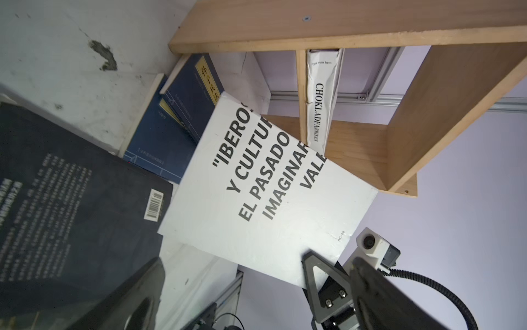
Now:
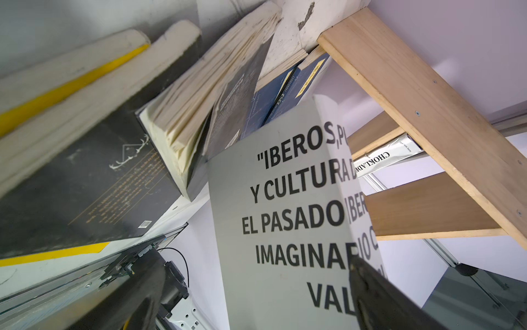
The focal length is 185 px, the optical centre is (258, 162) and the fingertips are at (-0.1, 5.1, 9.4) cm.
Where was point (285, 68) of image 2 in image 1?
[146, 105]
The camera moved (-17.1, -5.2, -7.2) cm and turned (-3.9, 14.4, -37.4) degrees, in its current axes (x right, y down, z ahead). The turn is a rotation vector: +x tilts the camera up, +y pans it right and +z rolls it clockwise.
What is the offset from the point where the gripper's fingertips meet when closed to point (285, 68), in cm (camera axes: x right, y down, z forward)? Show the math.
Same point in image 1: (146, 105)
Lens distortion: small
Without the rotation = (146, 105) rotated by (3.9, -14.4, 37.4) degrees = (148, -6)
Disparity in x = 148 - 285 = -137 px
Pixels from centre = 148 - 258 = -110 px
Depth = (focal length · move right - pixels from centre · move ahead) / disparity = (185 · (-17.1) - (-110) · (-7.2)) / (-137) = (-3163.5 - 792) / (-137) = -3955.5 / (-137) = 28.9 cm
Right of the camera ≈ 4.2 cm
Down from the camera ≈ -13.7 cm
Offset = (right, down, depth) - fingertips = (4.2, -13.7, 28.9) - (-0.1, 5.1, 9.4) = (4.3, -18.8, 19.5) cm
Between the fingers? no
